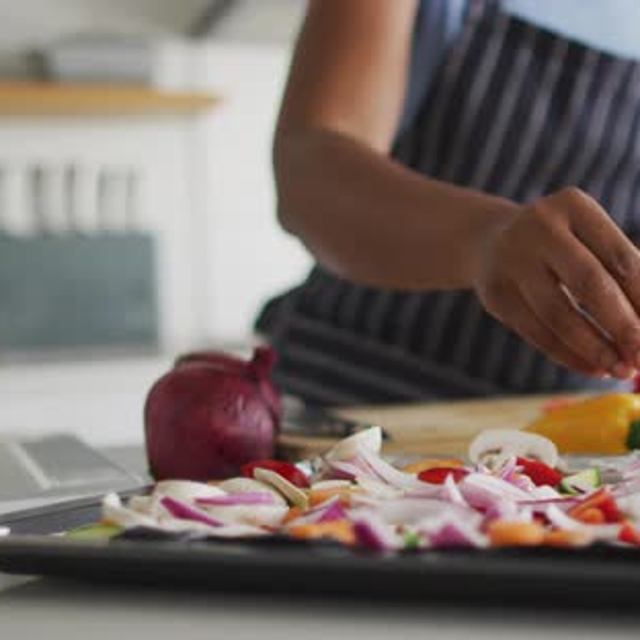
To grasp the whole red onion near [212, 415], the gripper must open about 0.07 m.
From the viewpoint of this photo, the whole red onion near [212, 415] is 1.22 m away.
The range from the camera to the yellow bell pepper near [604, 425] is 1.31 m.
